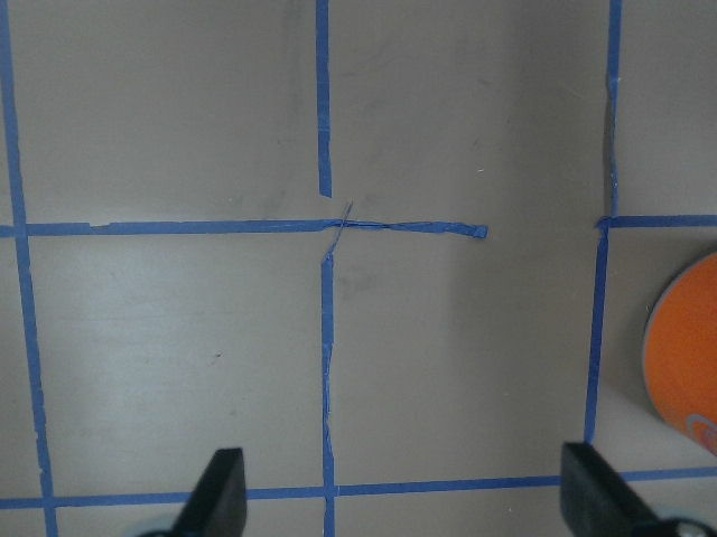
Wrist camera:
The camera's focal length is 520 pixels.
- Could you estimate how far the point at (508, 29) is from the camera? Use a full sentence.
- In camera coordinates, the point at (508, 29) has a depth of 16.3 in.
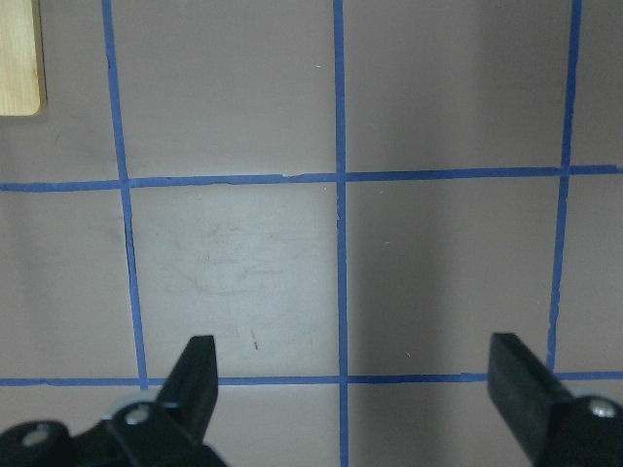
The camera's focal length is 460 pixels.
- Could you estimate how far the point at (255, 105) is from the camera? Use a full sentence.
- In camera coordinates, the point at (255, 105) has a depth of 18.9 in.
